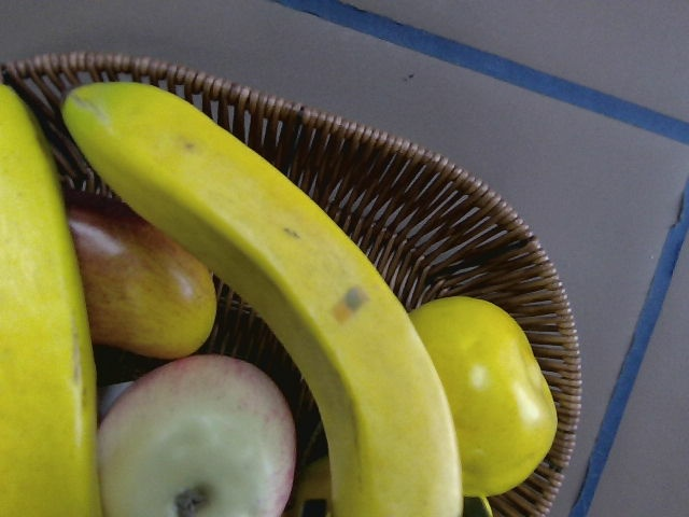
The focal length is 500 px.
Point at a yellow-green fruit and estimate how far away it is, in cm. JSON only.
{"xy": [479, 349], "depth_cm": 18.1}
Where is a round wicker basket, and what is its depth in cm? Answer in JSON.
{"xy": [438, 234], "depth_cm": 22.5}
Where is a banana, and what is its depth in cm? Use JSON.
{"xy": [173, 164], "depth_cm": 12.9}
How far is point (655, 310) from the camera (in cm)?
26.3
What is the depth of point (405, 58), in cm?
23.6
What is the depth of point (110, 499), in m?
0.161
